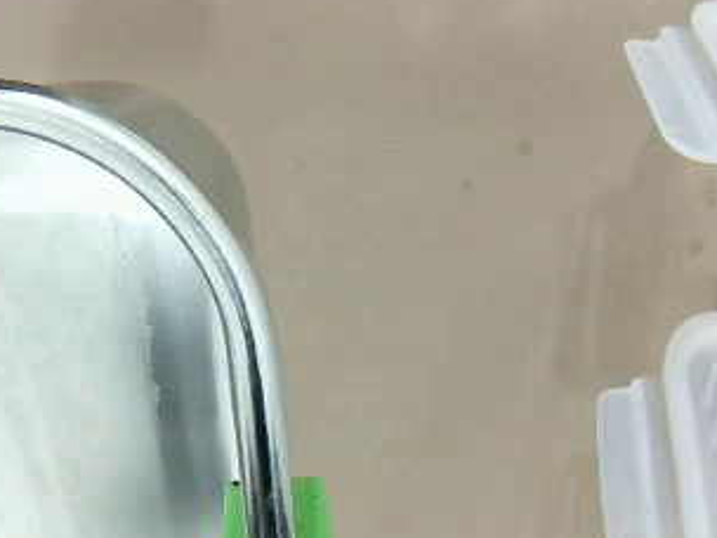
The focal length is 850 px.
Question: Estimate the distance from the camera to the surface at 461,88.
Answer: about 328 millimetres

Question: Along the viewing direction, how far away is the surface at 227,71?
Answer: about 331 millimetres

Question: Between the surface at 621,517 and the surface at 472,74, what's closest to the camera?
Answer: the surface at 621,517

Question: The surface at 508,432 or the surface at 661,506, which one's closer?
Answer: the surface at 661,506

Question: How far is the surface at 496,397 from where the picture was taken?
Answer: about 366 millimetres

